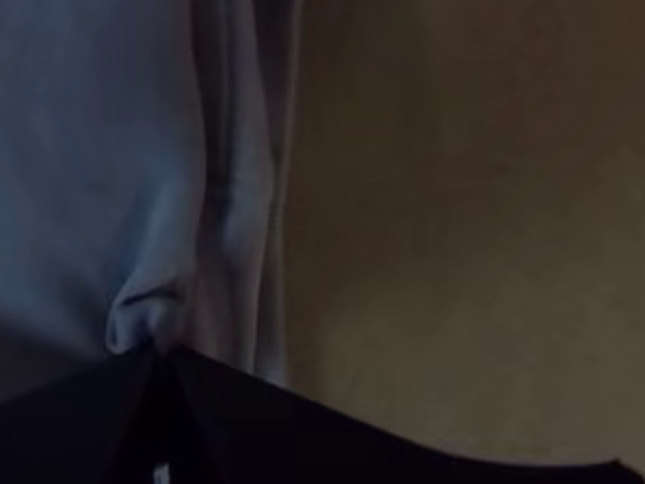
depth at the spot at pixel <198, 172>:
100 millimetres
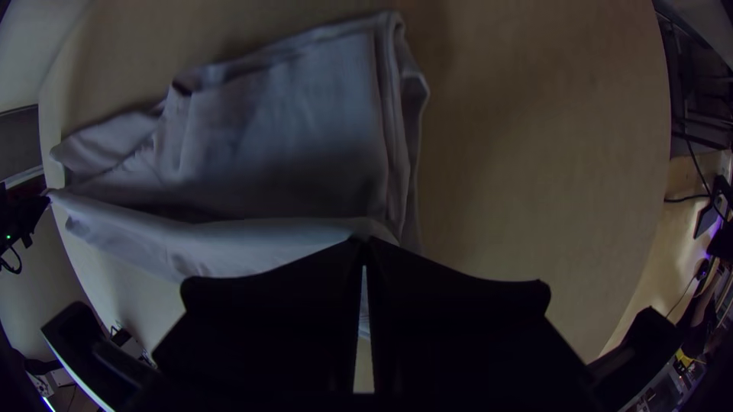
depth at the spot at pixel <252, 137>:
152 millimetres
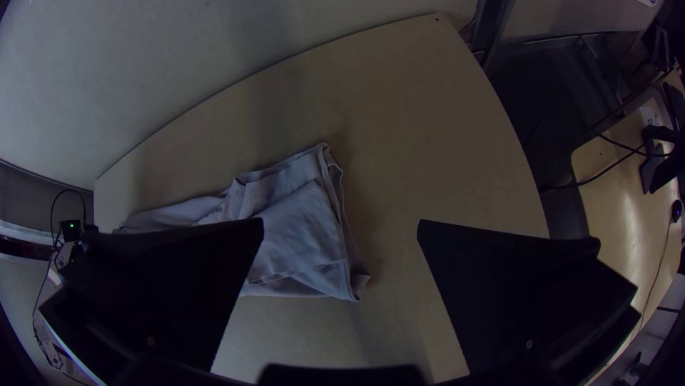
depth at the spot at pixel <269, 33>:
387 millimetres
